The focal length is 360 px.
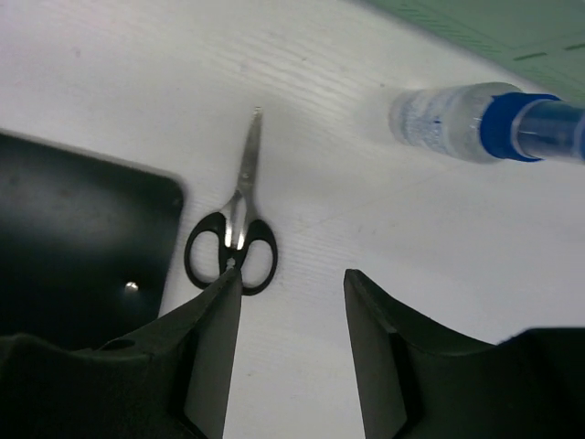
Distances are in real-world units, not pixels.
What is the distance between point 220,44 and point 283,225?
0.110m

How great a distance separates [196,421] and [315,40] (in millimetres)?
190

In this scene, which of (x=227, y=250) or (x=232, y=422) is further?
(x=232, y=422)

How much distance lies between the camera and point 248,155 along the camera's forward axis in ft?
0.700

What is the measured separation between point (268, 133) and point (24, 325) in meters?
0.197

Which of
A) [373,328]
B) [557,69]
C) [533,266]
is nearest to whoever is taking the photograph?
[373,328]

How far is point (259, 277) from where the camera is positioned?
0.237m

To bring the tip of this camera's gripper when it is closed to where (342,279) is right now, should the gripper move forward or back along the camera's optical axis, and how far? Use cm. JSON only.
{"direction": "forward", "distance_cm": 9.5}

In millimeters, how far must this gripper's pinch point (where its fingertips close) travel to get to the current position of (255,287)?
95

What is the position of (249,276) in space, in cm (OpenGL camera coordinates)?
(-3.1, -3.6, -23.6)

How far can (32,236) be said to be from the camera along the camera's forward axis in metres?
0.211

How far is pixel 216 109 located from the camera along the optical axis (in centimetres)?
20.4

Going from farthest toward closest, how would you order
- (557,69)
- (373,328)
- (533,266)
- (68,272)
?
(533,266)
(68,272)
(557,69)
(373,328)

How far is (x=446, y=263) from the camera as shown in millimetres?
248

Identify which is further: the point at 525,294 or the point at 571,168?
the point at 525,294

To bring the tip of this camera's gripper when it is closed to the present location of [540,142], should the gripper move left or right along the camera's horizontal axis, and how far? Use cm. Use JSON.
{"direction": "right", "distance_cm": 7.6}

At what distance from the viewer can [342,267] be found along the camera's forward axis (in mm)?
241

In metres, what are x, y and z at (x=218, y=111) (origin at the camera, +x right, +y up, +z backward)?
(-0.045, 0.063, -0.205)

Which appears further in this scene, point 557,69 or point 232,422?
point 232,422

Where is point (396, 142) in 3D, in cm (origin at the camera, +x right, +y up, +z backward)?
(6.1, 4.9, -21.9)

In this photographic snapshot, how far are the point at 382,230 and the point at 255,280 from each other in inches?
3.53

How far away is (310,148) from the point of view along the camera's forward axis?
0.708ft

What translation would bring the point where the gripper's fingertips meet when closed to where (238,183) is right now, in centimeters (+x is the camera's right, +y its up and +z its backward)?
(-3.4, 4.7, -6.9)

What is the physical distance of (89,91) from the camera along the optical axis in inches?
7.70

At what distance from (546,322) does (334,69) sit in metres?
0.245

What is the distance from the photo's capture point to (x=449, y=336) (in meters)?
0.077

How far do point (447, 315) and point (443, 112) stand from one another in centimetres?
16.6
